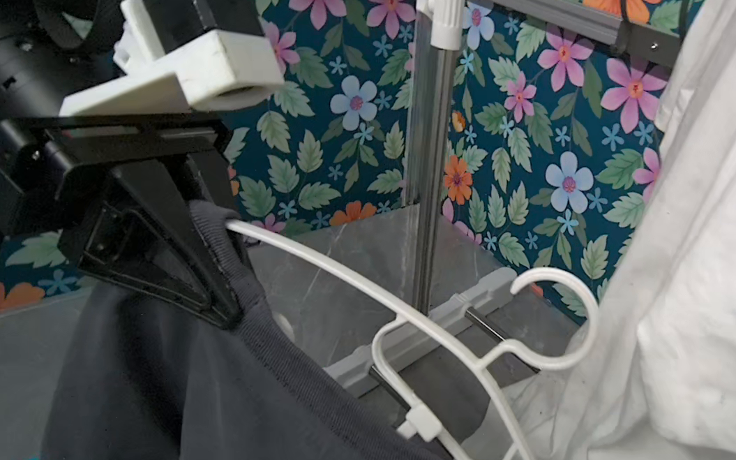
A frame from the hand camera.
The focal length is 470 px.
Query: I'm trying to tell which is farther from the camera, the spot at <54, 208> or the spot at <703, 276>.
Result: The spot at <54, 208>.
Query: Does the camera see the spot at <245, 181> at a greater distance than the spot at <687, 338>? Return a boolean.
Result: True
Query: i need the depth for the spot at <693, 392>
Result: 6.8 in.
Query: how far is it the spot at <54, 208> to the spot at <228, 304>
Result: 3.1 in.
